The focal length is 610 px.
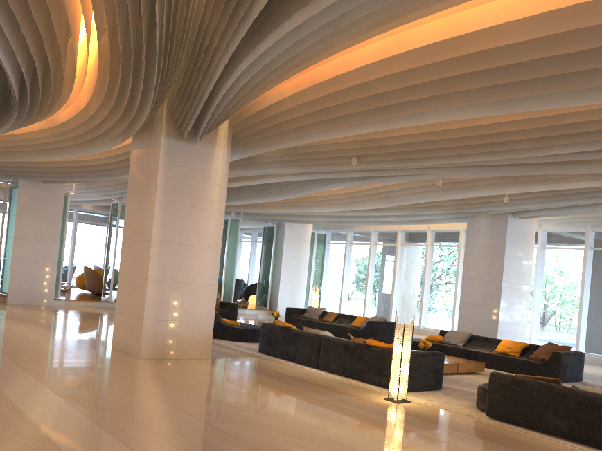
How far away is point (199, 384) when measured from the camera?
312 inches

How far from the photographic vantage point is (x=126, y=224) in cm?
1060

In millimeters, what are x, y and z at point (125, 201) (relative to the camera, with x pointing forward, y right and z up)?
(19829, -5625, 753)

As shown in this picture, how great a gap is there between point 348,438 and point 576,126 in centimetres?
490

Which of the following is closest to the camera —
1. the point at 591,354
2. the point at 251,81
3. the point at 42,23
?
the point at 42,23

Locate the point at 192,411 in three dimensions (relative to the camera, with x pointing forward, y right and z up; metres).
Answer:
(6.36, -1.15, -1.96)

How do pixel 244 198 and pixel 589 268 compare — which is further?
pixel 244 198

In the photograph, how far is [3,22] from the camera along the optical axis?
233 inches

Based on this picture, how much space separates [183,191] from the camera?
10019 millimetres

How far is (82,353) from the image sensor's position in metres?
9.56

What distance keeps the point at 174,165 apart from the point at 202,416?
4830 millimetres

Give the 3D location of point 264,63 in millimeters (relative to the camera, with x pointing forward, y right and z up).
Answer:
(6207, -355, 1592)

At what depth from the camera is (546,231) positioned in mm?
17201

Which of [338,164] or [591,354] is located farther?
[591,354]

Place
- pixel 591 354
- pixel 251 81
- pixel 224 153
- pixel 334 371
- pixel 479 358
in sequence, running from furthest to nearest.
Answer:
1. pixel 591 354
2. pixel 479 358
3. pixel 224 153
4. pixel 334 371
5. pixel 251 81

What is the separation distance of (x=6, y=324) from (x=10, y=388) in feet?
20.8

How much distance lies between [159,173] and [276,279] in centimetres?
1352

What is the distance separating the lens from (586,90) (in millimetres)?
6204

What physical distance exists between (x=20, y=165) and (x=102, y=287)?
515cm

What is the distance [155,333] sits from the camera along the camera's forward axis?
31.8 ft

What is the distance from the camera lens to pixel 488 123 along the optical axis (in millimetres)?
8407

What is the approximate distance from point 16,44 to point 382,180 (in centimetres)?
713

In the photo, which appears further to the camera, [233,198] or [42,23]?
[233,198]
